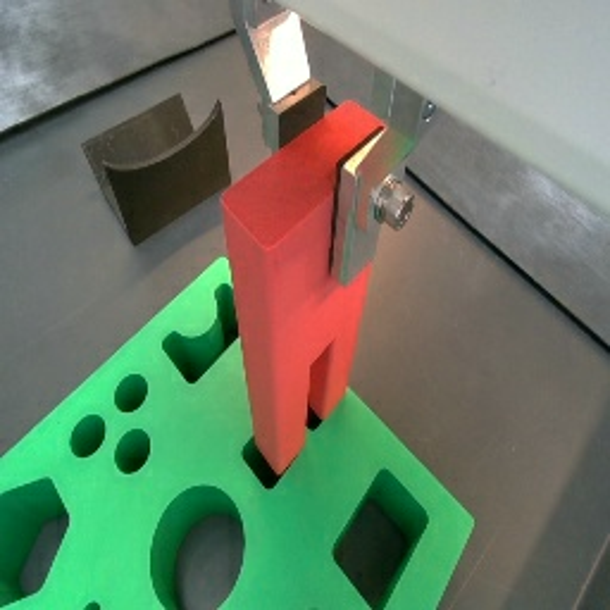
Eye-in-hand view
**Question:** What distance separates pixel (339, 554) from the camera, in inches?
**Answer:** Its depth is about 10.0 in.

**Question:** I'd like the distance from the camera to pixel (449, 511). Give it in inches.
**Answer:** Depth: 8.6 in.

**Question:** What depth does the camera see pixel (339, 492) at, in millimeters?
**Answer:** About 224 mm from the camera.

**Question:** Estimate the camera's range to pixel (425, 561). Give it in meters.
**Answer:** Pixel (425, 561) sits about 0.207 m away.

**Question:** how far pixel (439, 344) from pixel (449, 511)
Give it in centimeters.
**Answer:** About 13.6 cm.

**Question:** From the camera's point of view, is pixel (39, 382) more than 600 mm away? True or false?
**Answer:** False.

